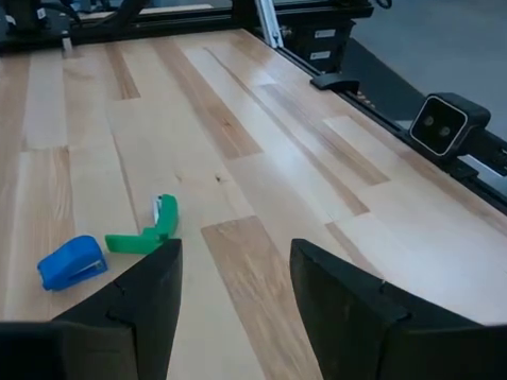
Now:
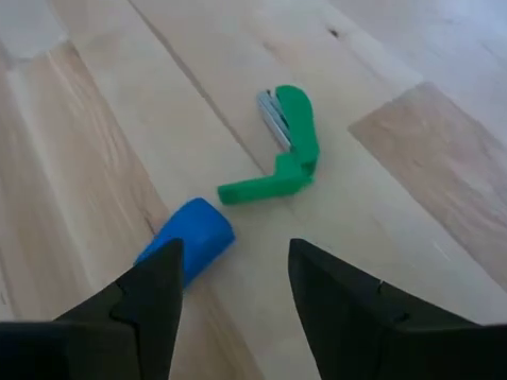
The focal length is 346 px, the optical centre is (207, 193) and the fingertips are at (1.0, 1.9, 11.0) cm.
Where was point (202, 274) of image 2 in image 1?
[76, 282]
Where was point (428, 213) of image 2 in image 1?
[223, 282]
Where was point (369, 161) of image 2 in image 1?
[203, 248]
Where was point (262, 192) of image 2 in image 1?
[131, 244]
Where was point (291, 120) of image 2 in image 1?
[162, 211]
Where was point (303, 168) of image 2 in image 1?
[160, 237]
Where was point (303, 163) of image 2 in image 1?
[160, 234]
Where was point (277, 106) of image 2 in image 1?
[159, 203]
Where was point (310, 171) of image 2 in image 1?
[163, 240]
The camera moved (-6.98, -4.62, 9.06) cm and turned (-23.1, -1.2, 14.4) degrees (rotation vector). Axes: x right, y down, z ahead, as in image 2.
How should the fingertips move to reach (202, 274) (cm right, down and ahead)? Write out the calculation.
In image 1: (76, 282)
Lens distortion: small
Without the rotation = (76, 282) rotated by (23.1, 1.2, -14.4) degrees = (97, 169)
Disparity in x = 97 − 202 = -105 px
Pixels from centre = 97 − 207 = -110 px
Depth = (focal length × move right − pixels from centre × move ahead) ÷ disparity = (346 × (-6.98) − (-110) × 9.06) ÷ (-105) = (-2415.08 − (-996.6)) ÷ (-105) = -1418.48 ÷ (-105) = 13.5 cm
Right of the camera = (x − centre x) × depth ÷ focal length = (202 − 207) × 13.5 ÷ 346 = -0.2 cm
Down from the camera = (y − centre y) × depth ÷ focal length = (274 − 193) × 13.5 ÷ 346 = 3.2 cm
From the fingertips = (right, down, depth) − fingertips = (-0.2, 3.2, 13.5) − (1.0, 1.9, 11.0) = (-1.2, 1.3, 2.5) cm
If I closed now, would that point be between the fingertips? no
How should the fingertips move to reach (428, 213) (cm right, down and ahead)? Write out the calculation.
In image 1: (223, 282)
Lens distortion: small
Without the rotation = (223, 282) rotated by (23.1, 1.2, -14.4) degrees = (234, 134)
Disparity in x = 234 − 428 = -194 px
Pixels from centre = 234 − 207 = 27 px
Depth = (focal length × move right − pixels from centre × move ahead) ÷ disparity = (346 × (-6.98) − 27 × 9.06) ÷ (-194) = (-2415.08 − 244.62) ÷ (-194) = -2659.7 ÷ (-194) = 13.7 cm
Right of the camera = (x − centre x) × depth ÷ focal length = (428 − 207) × 13.7 ÷ 346 = 8.8 cm
Down from the camera = (y − centre y) × depth ÷ focal length = (213 − 193) × 13.7 ÷ 346 = 0.8 cm
From the fingertips = (right, down, depth) − fingertips = (8.8, 0.8, 13.7) − (1.0, 1.9, 11.0) = (7.8, -1.1, 2.7) cm
If I closed now, would that point be between the fingertips? no
